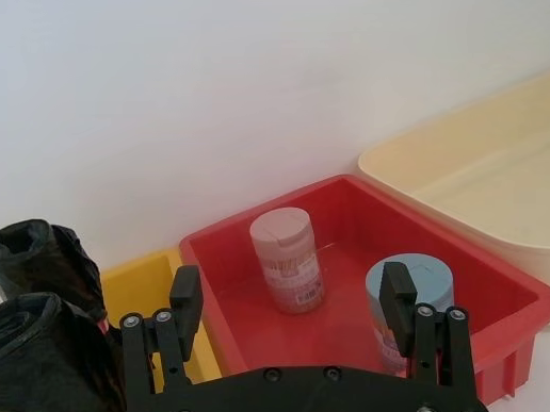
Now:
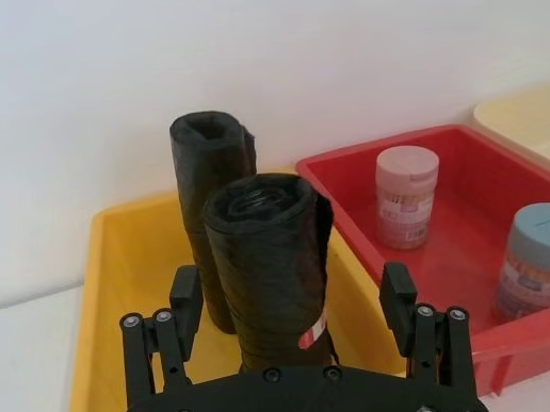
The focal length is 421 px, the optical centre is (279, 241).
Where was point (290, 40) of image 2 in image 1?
[142, 127]
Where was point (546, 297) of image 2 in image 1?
hidden
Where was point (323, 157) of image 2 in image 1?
[207, 230]
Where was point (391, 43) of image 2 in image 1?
[254, 110]
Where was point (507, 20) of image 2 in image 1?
[373, 69]
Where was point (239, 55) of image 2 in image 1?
[89, 150]
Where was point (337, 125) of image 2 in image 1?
[217, 196]
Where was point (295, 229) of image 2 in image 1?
[26, 362]
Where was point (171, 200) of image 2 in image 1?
hidden
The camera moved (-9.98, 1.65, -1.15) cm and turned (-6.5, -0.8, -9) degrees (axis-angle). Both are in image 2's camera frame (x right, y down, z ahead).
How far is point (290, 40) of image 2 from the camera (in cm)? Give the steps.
In image 1: (142, 127)
Lens distortion: small
Without the rotation = (142, 127) rotated by (6.5, 0.8, 9) degrees = (167, 54)
Disparity in x = 167 - 290 = -123 px
Pixels from centre = 167 - 279 = -112 px
Depth = (focal length × move right - pixels from centre × move ahead) / disparity = (421 × (-9.98) - (-112) × (-1.15)) / (-123) = (-4201.58 - 128.8) / (-123) = -4330.38 / (-123) = 35.2 cm
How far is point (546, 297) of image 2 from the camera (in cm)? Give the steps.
In image 1: hidden, so can't triangulate
Estimated depth ≈ 28.0 cm
